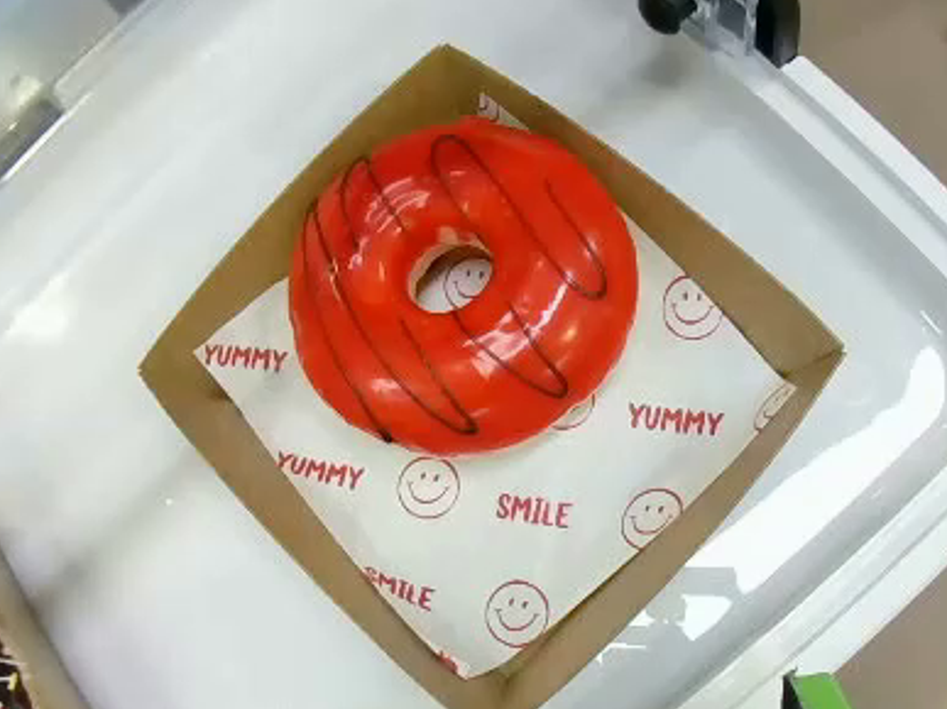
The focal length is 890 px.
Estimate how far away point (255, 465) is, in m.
0.23
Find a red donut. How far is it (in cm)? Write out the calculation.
Pixel: (478, 377)
Edge pixels: (323, 395), (597, 180)
Apparent size = sqrt((597 - 323)**2 + (395 - 180)**2) = 348 px
Real size ~ 9.0 cm
Depth = focal length * real size / apparent size = 890 * 9.0 / 348 = 23.0 cm
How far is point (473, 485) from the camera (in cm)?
23.3
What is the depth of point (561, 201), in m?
0.22
